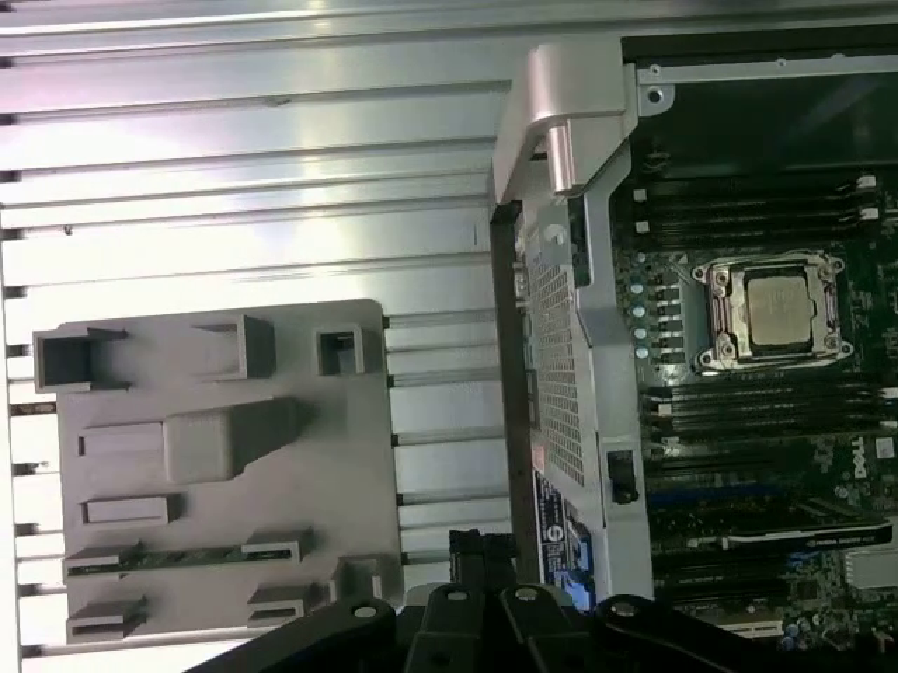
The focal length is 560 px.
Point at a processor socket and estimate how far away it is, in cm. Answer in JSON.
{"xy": [772, 304], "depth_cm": 35.5}
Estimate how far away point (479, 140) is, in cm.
38.2
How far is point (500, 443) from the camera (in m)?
0.37
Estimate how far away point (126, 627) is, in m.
0.34
